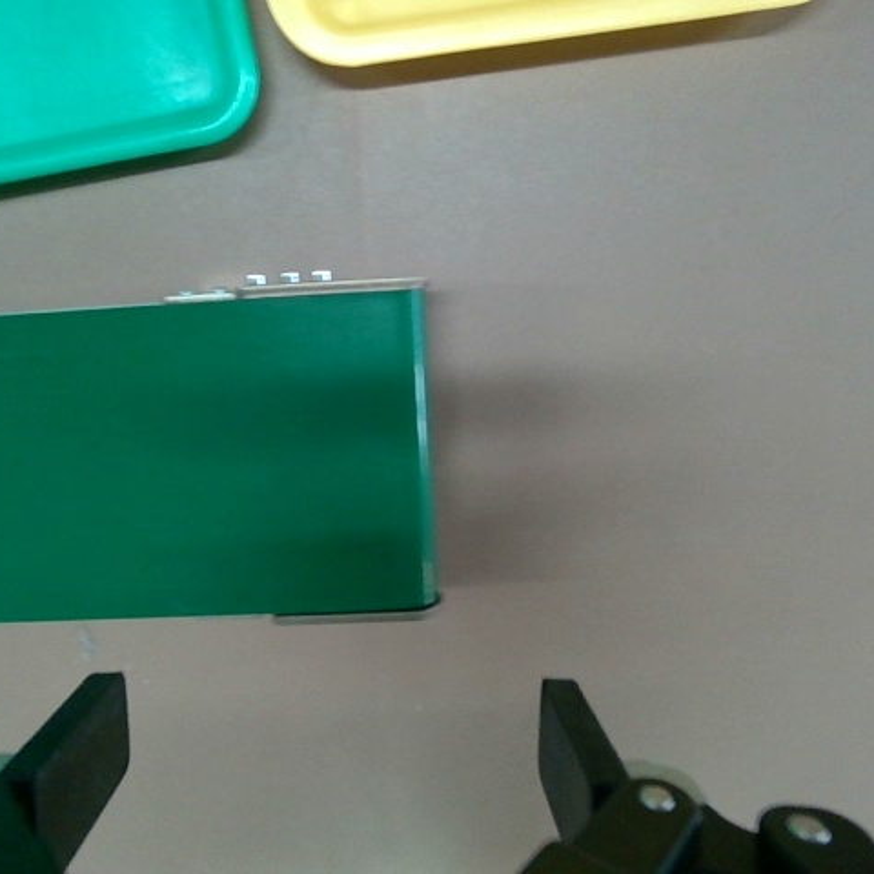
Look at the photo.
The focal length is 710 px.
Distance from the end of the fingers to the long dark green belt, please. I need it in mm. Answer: 203mm.
